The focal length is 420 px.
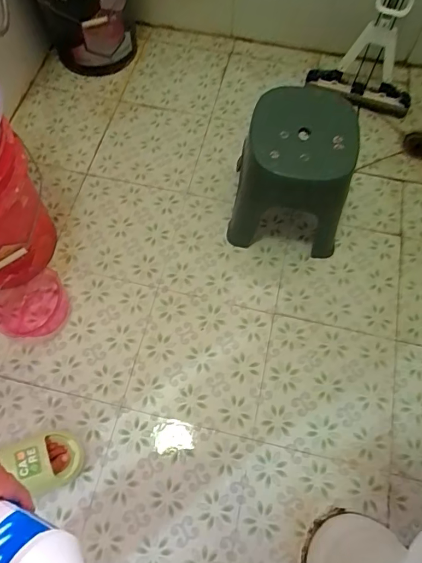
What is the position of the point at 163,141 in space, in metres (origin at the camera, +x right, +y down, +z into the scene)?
(-0.147, -0.430, 1.275)

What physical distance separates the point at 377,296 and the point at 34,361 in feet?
2.85

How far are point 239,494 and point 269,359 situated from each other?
0.30 meters

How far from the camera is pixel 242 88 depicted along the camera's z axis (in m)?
1.37

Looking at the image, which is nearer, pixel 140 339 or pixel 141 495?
pixel 141 495

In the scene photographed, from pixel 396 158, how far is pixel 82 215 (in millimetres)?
954

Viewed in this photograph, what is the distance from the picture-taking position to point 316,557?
0.78m

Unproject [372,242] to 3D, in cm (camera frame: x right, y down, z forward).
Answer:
(44.2, -10.7, 113.8)

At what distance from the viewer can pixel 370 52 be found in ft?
4.00

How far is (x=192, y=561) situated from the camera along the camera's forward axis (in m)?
0.83

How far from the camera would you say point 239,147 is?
1.22 m

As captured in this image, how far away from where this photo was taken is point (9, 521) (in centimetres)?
33.1

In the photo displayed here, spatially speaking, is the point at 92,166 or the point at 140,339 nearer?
the point at 140,339

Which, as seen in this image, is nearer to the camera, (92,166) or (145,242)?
(145,242)

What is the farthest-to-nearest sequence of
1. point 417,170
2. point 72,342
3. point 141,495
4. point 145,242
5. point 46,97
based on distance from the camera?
point 46,97
point 417,170
point 145,242
point 72,342
point 141,495

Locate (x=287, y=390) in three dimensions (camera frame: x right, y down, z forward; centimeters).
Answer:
(17.8, 25.4, 97.2)

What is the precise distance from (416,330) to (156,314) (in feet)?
2.15

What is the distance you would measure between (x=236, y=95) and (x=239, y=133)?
0.17 meters

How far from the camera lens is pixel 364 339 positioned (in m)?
1.02

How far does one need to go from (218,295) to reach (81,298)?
0.35m

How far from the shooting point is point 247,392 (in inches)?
38.05

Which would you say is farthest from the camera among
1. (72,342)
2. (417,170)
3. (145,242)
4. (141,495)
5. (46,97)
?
(46,97)

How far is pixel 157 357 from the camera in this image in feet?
3.29
